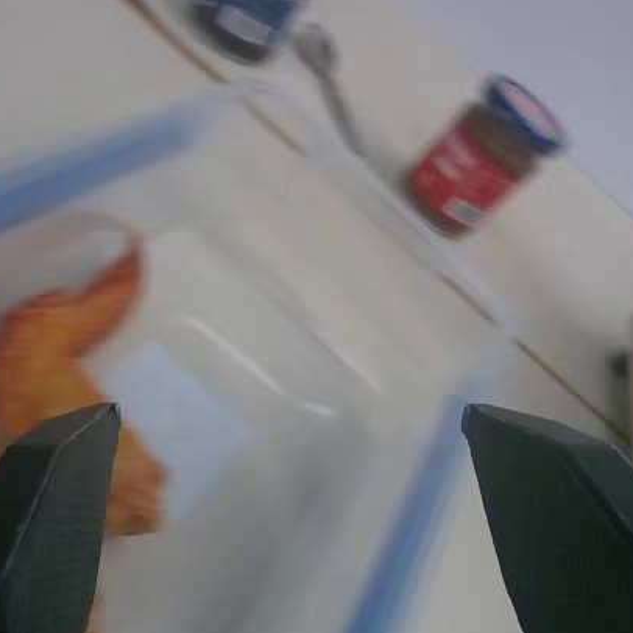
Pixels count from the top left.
Prompt: gripper aperture needed for the food container at (x=493, y=150)? (Unit: m)
Response: 0.051

Prompt: Need depth of the food container at (x=493, y=150) from the camera. (Unit: m)
Response: 0.341

Prompt: Length of the food container at (x=493, y=150) (longest side)? (Unit: m)
Response: 0.092

